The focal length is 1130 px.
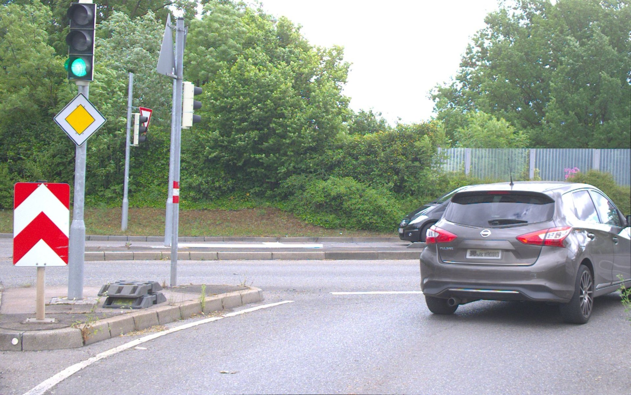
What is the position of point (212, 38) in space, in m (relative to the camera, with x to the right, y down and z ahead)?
(-3.02, -4.58, 33.62)

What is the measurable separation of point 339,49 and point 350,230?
20.3 ft

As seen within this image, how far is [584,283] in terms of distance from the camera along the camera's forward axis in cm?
1157

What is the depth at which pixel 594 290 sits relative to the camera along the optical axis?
11.9m

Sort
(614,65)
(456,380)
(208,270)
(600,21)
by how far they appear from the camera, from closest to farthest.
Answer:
(456,380)
(208,270)
(614,65)
(600,21)

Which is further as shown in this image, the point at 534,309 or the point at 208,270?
the point at 208,270

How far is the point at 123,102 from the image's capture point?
107 feet

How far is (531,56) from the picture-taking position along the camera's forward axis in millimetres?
58966

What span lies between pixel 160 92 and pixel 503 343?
25.2 meters

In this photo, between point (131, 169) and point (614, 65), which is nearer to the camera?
point (131, 169)

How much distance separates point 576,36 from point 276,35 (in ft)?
89.0

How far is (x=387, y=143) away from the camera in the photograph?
32.4 meters

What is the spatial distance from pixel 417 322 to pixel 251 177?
21.0 m

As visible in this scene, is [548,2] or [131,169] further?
[548,2]

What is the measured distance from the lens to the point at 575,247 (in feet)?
37.3

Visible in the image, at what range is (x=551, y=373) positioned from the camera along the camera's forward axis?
9.17 meters

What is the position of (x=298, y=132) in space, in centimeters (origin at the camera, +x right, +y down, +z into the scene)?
(-41, -171, 3203)

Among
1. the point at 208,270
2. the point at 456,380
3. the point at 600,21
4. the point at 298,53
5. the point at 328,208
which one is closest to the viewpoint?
the point at 456,380

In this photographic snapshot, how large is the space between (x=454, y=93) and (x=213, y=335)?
6253 cm

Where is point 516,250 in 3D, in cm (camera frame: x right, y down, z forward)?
(206, 57, 1144)

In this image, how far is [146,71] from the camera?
3479 cm

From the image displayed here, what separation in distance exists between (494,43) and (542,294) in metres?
59.6

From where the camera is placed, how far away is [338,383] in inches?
335
